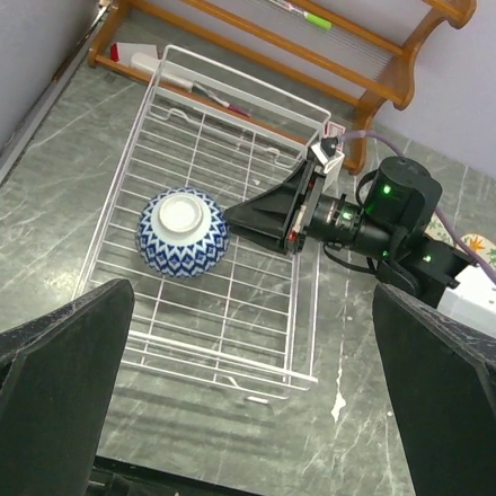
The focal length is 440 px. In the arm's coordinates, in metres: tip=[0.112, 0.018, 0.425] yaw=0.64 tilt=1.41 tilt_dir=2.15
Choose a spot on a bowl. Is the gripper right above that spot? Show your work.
Bowl: pixel (182, 235)
Where the gripper would land: (116, 426)
Offset right in the picture: about 0.030 m
Offset up in the picture: about 0.194 m
Picture right, in the arm's axes = (cos(yaw), sin(yaw)) = (cos(0.64), sin(0.64)) = (0.802, 0.597)
Picture up, in the arm's axes = (-sin(yaw), cos(yaw)) = (-0.597, 0.802)
Move = offset right * picture right + offset up * picture up = 0.030 * (0.802, 0.597) + 0.194 * (-0.597, 0.802) = (-0.092, 0.173) m
Target = tip + move = (0.112, 0.018) + (-0.092, 0.173) = (0.020, 0.191) m
Length of the move = sqrt((-0.092)^2 + 0.173^2) = 0.196 m
Lined up (within 0.02 m)? 0.196 >= 0.02, so no
